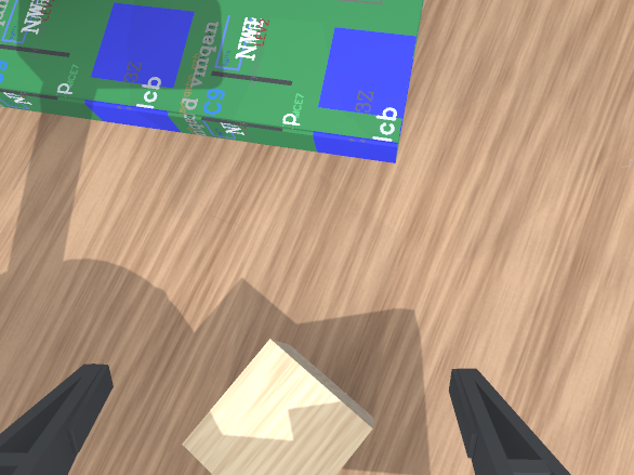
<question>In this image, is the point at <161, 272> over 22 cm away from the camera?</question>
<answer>no</answer>
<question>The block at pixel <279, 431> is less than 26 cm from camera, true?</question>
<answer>yes</answer>
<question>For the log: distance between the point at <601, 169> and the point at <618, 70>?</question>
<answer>around 3.2 cm</answer>
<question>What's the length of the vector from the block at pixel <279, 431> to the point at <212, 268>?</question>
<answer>around 5.7 cm</answer>
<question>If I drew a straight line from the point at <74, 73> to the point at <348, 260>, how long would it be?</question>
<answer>around 10.0 cm</answer>
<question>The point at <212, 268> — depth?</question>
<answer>around 15.5 cm</answer>
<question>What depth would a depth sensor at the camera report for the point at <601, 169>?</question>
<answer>around 15.0 cm</answer>
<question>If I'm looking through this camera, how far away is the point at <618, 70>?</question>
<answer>around 15.7 cm</answer>
